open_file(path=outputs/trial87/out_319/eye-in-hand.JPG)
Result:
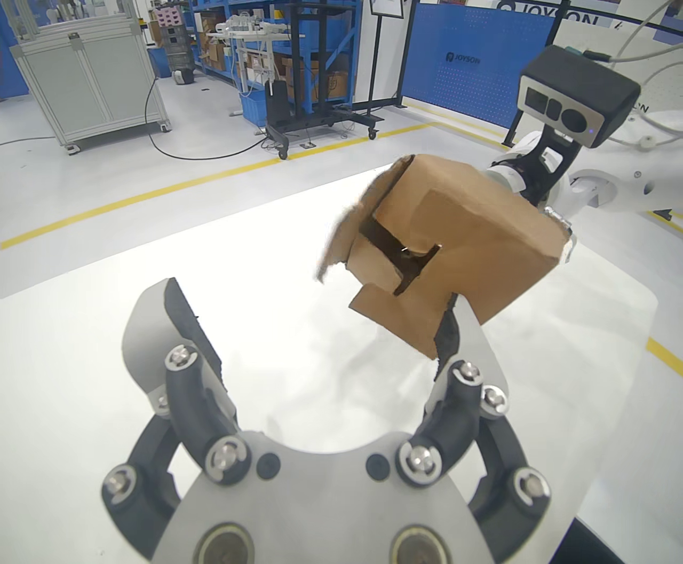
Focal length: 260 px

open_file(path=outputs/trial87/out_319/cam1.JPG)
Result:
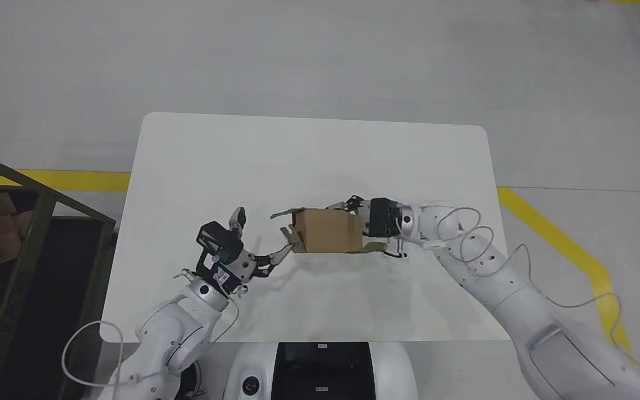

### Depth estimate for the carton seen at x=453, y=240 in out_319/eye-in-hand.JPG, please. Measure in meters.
0.13

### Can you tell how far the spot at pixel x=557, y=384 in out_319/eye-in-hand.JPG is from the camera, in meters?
0.30

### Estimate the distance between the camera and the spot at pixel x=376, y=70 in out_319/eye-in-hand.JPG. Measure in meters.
2.88

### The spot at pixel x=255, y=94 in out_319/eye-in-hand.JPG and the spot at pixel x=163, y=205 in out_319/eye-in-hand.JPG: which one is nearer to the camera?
spot at pixel x=163, y=205 in out_319/eye-in-hand.JPG

